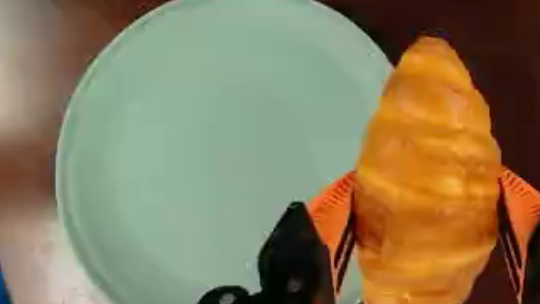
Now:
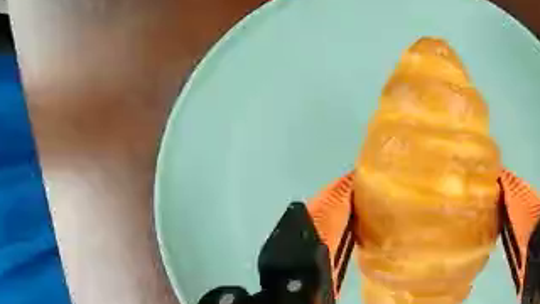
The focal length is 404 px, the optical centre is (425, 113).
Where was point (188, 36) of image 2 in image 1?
[82, 56]
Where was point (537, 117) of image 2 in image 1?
[368, 95]
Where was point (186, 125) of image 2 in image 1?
[80, 129]
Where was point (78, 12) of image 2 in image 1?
out of view
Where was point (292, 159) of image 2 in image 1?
[171, 149]
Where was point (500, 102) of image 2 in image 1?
[338, 85]
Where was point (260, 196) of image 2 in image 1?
[147, 182]
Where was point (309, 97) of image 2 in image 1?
[180, 96]
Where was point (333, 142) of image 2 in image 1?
[203, 132]
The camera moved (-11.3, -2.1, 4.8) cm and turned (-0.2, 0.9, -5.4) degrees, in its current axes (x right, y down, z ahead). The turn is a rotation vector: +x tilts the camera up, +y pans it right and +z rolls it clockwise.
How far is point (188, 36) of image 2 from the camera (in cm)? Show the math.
Same point in image 1: (82, 56)
Lens distortion: small
Without the rotation = (82, 56) rotated by (0.2, -0.9, 5.4) degrees = (78, 21)
Disparity in x = 78 − 188 = -110 px
Pixels from centre = 78 − 425 = -347 px
Depth = (focal length × move right − pixels from centre × move ahead) ÷ disparity = (404 × (-11.3) − (-347) × 4.8) ÷ (-110) = (-4565.2 − (-1665.6)) ÷ (-110) = -2899.6 ÷ (-110) = 26.4 cm
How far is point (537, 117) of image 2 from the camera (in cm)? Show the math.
Same point in image 1: (368, 95)
Lens distortion: small
Without the rotation = (368, 95) rotated by (0.2, -0.9, 5.4) degrees = (364, 88)
Disparity in x = 364 − 537 = -173 px
Pixels from centre = 364 − 425 = -61 px
Depth = (focal length × move right − pixels from centre × move ahead) ÷ disparity = (404 × (-11.3) − (-61) × 4.8) ÷ (-173) = (-4565.2 − (-292.8)) ÷ (-173) = -4272.4 ÷ (-173) = 24.7 cm
